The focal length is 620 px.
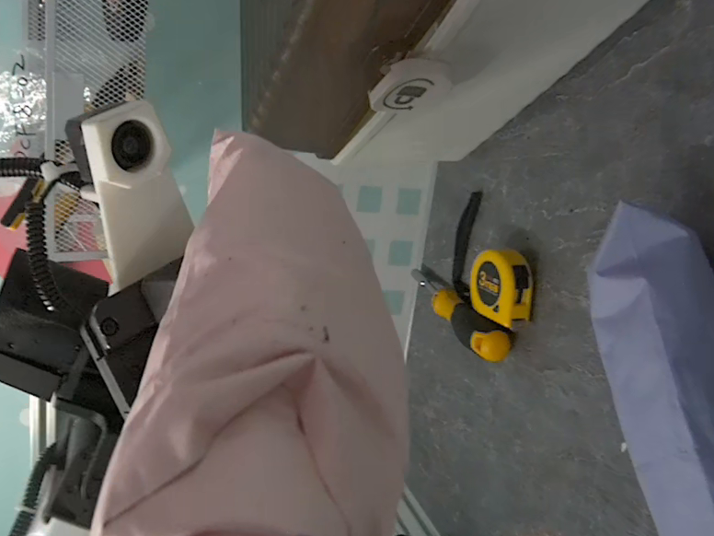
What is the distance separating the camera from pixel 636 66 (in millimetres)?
462

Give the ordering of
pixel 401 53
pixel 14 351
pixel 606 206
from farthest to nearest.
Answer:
1. pixel 606 206
2. pixel 401 53
3. pixel 14 351

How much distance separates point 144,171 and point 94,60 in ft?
0.898

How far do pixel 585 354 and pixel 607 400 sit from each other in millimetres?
34

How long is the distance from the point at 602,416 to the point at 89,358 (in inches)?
13.77

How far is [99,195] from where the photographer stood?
0.275 meters

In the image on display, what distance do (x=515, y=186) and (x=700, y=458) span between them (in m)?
0.278

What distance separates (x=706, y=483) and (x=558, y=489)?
182mm

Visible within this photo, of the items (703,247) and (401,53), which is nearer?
(703,247)

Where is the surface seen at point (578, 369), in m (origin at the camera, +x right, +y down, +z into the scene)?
(0.153, 0.070, 0.495)

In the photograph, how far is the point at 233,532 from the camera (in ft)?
0.251

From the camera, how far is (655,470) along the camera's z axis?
36.1 centimetres

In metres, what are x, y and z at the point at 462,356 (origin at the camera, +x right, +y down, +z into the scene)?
(0.095, 0.081, 0.635)

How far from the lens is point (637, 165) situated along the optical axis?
1.495 ft

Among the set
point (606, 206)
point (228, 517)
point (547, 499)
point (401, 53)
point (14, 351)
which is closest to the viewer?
point (228, 517)

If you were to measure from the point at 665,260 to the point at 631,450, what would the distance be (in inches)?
3.89

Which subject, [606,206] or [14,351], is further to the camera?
[606,206]

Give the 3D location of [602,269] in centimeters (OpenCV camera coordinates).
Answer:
(13.6, 0.1, 40.1)

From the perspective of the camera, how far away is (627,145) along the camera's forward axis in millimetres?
464

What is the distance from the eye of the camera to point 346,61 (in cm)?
45.4

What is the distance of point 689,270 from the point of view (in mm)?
380

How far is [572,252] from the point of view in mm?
506
